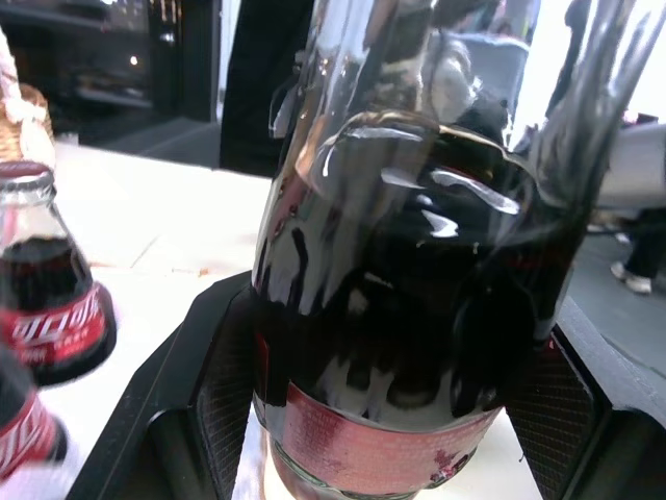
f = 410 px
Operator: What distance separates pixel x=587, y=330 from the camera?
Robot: I'd say 2.8 in.
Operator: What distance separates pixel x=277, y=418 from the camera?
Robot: I'd say 3.0 in.
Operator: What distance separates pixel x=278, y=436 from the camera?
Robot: I'd say 3.1 in.
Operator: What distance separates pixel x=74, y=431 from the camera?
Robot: I'd say 8.5 in.
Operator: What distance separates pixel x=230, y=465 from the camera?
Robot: I'd say 2.8 in.
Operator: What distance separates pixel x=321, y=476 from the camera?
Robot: I'd say 3.1 in.
